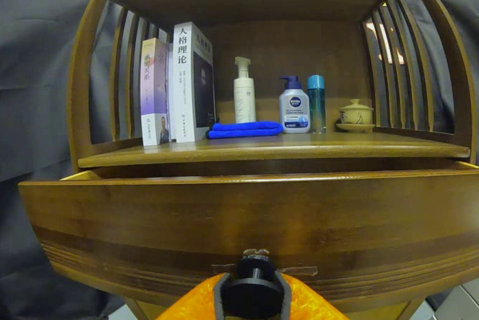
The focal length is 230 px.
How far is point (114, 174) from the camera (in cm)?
28.0
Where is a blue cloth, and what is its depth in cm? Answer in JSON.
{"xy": [254, 129], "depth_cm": 41.1}
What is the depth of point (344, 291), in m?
0.154
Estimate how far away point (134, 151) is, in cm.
30.0
